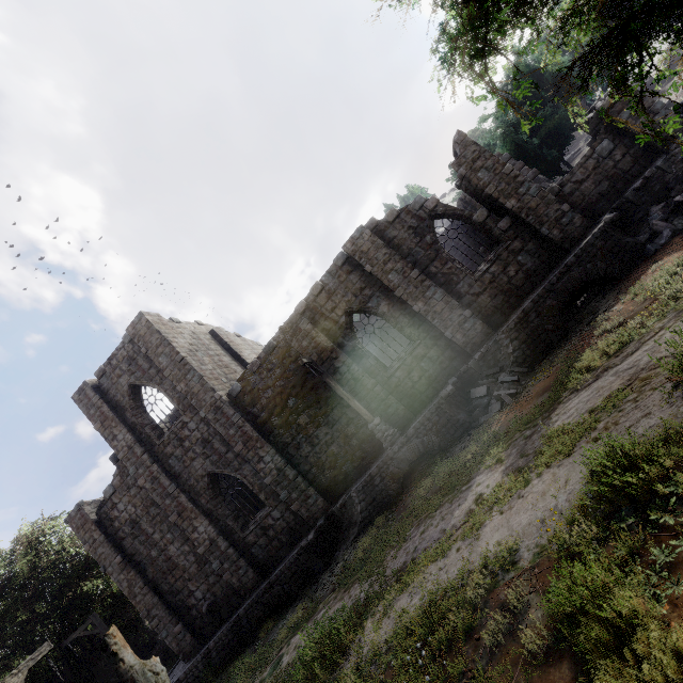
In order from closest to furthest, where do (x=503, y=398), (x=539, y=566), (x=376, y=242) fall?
(x=539, y=566) < (x=503, y=398) < (x=376, y=242)

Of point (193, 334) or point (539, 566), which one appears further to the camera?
point (193, 334)

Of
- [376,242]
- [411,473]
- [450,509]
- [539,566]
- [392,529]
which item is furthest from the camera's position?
[376,242]

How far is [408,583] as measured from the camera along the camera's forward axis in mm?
7262

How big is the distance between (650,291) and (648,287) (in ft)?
1.24

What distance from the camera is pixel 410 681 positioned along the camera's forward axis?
505cm

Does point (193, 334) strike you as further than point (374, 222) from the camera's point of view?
Yes

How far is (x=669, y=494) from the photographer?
4195mm

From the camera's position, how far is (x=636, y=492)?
171 inches

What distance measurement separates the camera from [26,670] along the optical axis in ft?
23.4

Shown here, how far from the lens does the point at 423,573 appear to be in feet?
23.5

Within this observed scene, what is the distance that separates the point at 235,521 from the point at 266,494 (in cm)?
211

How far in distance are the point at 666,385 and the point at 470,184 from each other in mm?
11154

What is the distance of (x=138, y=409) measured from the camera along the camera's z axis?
17.1 m

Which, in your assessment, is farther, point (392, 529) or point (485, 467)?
point (392, 529)

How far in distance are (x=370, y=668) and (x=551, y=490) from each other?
455cm

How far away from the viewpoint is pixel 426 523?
346 inches

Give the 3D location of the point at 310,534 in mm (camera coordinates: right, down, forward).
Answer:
(-1274, 7796, 13820)

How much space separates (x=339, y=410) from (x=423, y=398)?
3.61 metres

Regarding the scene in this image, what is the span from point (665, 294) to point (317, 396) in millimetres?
11769

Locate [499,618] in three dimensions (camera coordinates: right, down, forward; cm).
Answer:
(212, 371, 457)

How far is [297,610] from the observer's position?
1181 cm

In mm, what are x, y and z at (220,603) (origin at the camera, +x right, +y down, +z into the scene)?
(-5656, 12233, 15945)
